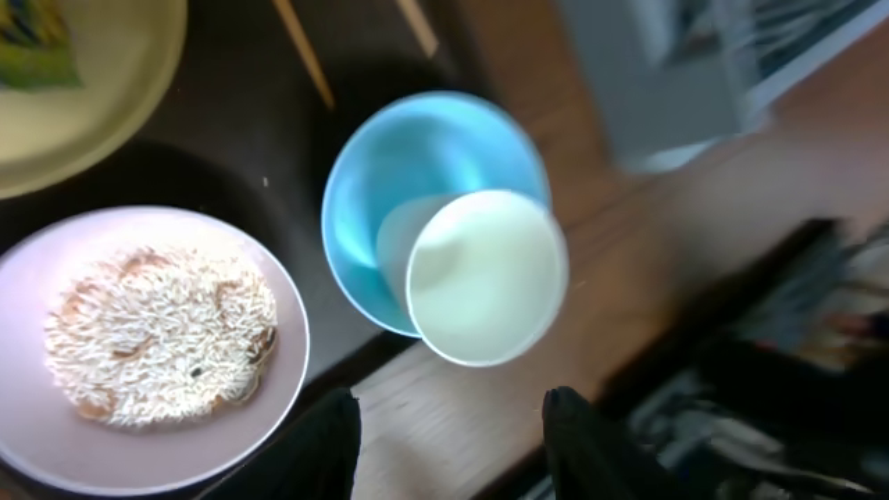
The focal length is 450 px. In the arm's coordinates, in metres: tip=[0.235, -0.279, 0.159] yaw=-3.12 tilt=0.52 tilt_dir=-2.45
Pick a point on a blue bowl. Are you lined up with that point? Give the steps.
Blue bowl: at (364, 181)
Going straight down, the gripper lands at: (335, 288)
Gap right in the image ≈ 0.022 m
Gap up in the image ≈ 0.049 m
Image right, in the arm's axes = (cos(yaw), sin(yaw)) = (cos(-3.12), sin(-3.12)) = (-1.000, -0.022)
Image up, in the arm's axes = (-sin(yaw), cos(yaw)) = (0.022, -1.000)
Move = gap right × image right + gap up × image up = 0.022 × (-1.000, -0.022) + 0.049 × (0.022, -1.000) = (-0.021, -0.049) m
New position = tip + move = (0.235, -0.279) + (-0.021, -0.049) = (0.214, -0.328) m
Length of the move = √((-0.021)² + (-0.049)²) = 0.053 m
Lined up (within 0.02 m)? 0.053 ≥ 0.02, so no
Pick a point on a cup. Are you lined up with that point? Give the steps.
Cup: at (486, 278)
Going straight down, the gripper lands at: (335, 288)
Gap right in the image ≈ 0.066 m
Gap up in the image ≈ 0.004 m
Image right, in the arm's axes = (cos(yaw), sin(yaw)) = (cos(-3.12), sin(-3.12)) = (-1.000, -0.022)
Image up, in the arm's axes = (-sin(yaw), cos(yaw)) = (0.022, -1.000)
Move = gap right × image right + gap up × image up = 0.066 × (-1.000, -0.022) + 0.004 × (0.022, -1.000) = (-0.066, -0.005) m
New position = tip + move = (0.235, -0.279) + (-0.066, -0.005) = (0.169, -0.284) m
Length of the move = √((-0.066)² + (-0.005)²) = 0.066 m
Lined up (within 0.02 m)? 0.066 ≥ 0.02, so no
